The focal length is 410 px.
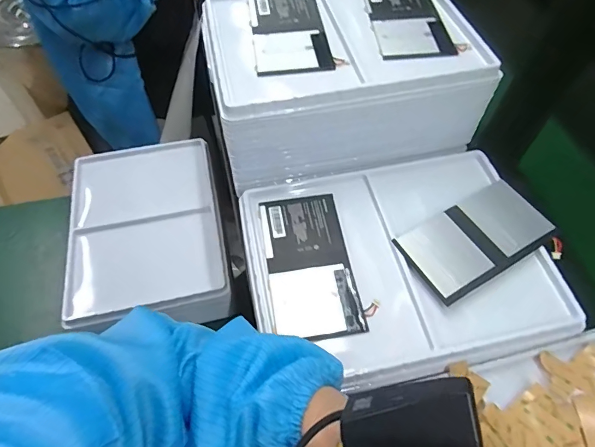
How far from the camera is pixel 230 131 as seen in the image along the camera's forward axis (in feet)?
1.509

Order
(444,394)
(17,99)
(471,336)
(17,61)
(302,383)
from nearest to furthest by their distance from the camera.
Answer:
(444,394), (302,383), (471,336), (17,61), (17,99)

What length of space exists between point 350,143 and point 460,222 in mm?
164

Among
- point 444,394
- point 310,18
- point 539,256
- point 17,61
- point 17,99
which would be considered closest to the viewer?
point 444,394

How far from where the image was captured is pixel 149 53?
894 mm

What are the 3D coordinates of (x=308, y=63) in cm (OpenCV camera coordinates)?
(1.4, -19.0, 48.1)

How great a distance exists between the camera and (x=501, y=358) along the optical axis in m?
0.425

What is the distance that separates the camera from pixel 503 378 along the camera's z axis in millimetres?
418

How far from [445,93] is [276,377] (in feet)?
1.231

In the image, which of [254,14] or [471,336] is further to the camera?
[254,14]

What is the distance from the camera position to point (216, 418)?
27.8cm

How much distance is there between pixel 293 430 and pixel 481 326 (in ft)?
0.791

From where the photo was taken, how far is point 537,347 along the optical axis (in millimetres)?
427

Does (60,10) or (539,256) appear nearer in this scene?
(539,256)

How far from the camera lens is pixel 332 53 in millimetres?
488

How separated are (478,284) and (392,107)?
0.220m

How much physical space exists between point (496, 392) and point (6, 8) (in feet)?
5.137

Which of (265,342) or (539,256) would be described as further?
(539,256)

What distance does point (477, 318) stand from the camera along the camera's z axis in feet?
1.382

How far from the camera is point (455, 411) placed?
0.672 feet

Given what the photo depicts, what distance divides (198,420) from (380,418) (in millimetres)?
127

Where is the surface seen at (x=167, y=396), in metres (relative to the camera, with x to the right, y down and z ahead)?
(-0.084, 0.111, 0.269)

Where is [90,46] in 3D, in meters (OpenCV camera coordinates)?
(-0.428, -0.366, 0.839)
